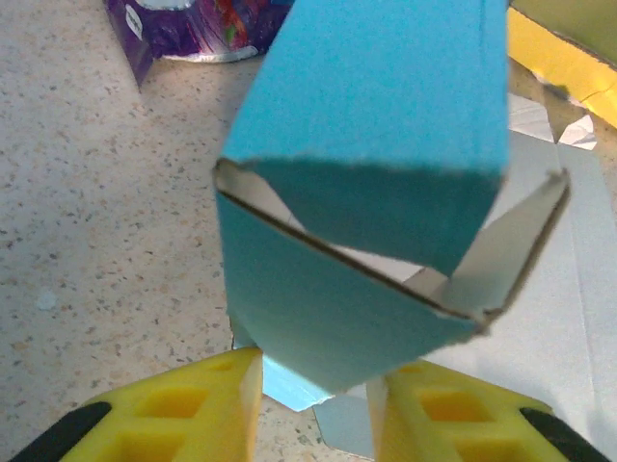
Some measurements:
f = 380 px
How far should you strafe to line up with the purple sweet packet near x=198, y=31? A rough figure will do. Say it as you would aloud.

left by six centimetres

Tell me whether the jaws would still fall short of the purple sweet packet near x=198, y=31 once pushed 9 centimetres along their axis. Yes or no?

yes

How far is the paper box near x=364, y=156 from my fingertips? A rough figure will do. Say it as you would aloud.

six centimetres

